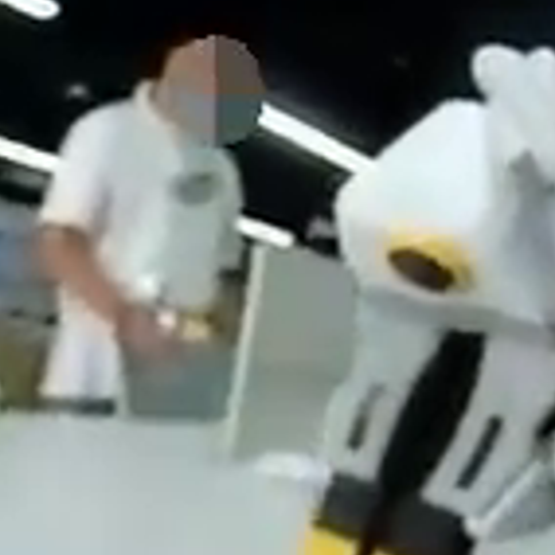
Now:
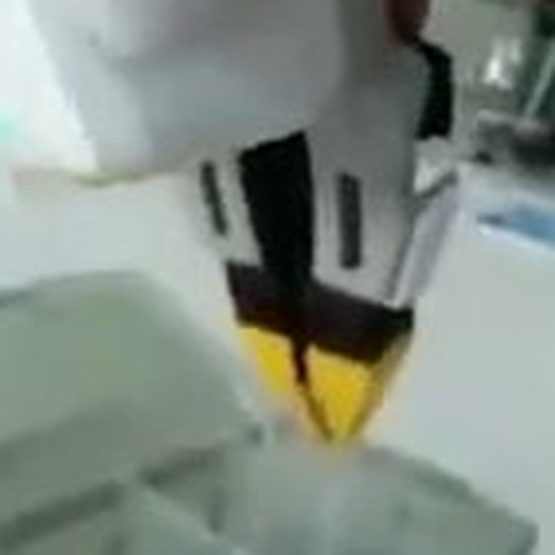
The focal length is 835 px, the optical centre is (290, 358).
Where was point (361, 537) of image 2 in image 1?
out of view
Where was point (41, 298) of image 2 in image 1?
out of view
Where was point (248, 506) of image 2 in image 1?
out of view
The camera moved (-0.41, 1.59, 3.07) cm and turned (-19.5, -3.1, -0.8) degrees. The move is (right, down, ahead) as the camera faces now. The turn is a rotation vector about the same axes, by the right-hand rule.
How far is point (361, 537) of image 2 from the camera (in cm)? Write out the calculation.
Same point in image 1: out of view, so can't triangulate
Depth ≈ 28.4 cm
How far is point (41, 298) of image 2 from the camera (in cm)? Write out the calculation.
Same point in image 1: out of view, so can't triangulate
Depth ≈ 36.2 cm
